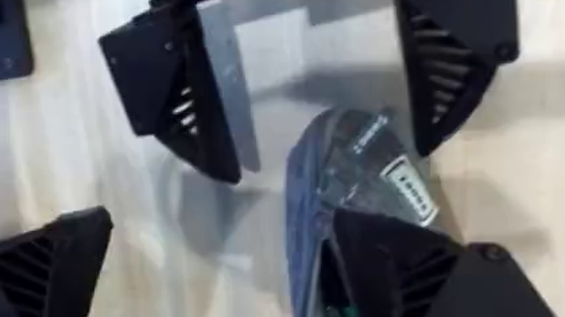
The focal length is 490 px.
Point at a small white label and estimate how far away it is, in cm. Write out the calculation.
Pixel: (399, 174)
Opposite edges: (391, 163), (434, 216)
Size in the image = sqrt((434 - 391)**2 + (216 - 163)**2) = 68 px
Actual size ~ 3.8 cm
Distance = focal length * actual size / size in the image = 490 * 3.8 / 68 = 27.4 cm
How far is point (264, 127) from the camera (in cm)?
32.5
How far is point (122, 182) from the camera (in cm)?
36.4
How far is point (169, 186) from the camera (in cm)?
35.4
